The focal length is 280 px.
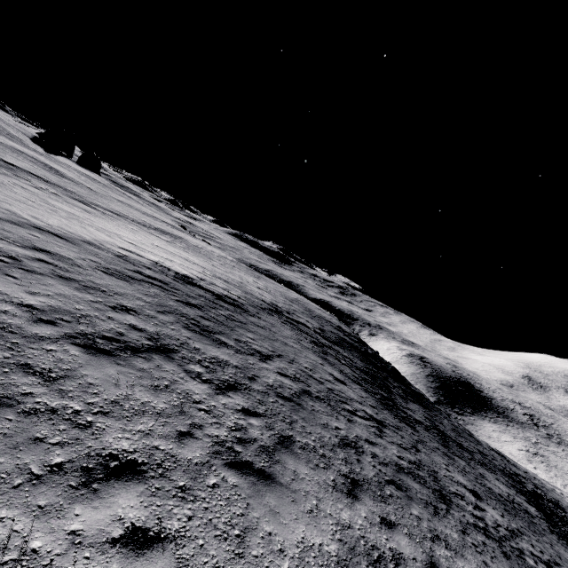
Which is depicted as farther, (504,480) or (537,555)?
(504,480)

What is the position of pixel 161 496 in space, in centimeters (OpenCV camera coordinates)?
(-179, 312, 417)

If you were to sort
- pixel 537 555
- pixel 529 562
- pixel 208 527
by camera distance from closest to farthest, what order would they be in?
pixel 208 527, pixel 529 562, pixel 537 555

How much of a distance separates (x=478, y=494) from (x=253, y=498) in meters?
15.0

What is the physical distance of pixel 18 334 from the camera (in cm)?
557

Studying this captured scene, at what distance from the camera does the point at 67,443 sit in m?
4.14

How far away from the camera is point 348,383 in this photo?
55.2 feet

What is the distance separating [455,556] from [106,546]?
27.9 ft

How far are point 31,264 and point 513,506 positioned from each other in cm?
2677

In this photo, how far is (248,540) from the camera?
13.9 ft

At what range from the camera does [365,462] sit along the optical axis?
29.2 ft

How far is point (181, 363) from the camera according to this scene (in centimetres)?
795

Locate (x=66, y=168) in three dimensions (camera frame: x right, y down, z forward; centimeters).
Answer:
(-3527, -1875, 4597)

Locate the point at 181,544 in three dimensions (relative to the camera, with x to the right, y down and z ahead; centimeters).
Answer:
(-134, 340, 370)

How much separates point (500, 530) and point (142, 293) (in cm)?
1707

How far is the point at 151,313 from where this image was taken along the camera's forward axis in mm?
9812

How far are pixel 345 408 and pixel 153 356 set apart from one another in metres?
8.71

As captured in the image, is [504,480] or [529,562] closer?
[529,562]

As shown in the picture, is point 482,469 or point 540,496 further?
point 540,496

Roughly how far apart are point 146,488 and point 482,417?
96.5 meters

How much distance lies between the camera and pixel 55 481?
11.9 feet

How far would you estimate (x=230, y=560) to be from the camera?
3850mm

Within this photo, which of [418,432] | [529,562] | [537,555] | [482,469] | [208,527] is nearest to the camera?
[208,527]
